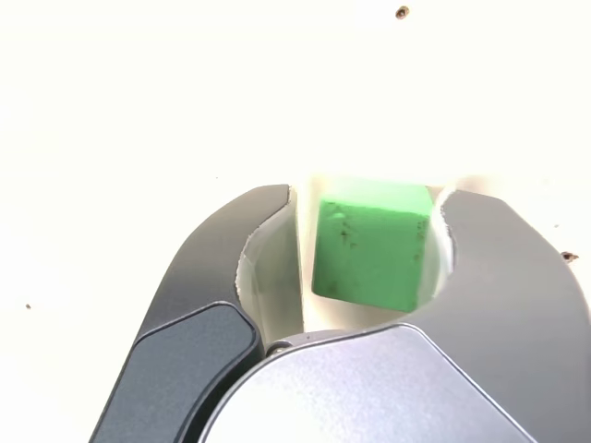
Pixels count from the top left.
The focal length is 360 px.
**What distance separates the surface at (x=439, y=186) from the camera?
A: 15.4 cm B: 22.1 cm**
A

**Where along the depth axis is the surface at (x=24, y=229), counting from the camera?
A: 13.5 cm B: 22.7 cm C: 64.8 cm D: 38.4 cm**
B

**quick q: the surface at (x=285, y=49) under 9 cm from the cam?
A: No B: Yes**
A

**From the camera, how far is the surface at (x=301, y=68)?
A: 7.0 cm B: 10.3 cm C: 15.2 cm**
C

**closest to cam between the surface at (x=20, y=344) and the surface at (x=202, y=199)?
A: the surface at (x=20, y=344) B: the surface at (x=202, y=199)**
B

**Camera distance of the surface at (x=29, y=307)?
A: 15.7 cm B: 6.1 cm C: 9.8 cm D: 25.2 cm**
D

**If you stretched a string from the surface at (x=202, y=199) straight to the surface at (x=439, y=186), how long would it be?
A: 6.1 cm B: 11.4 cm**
B

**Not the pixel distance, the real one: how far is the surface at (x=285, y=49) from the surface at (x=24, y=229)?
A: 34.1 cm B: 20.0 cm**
B

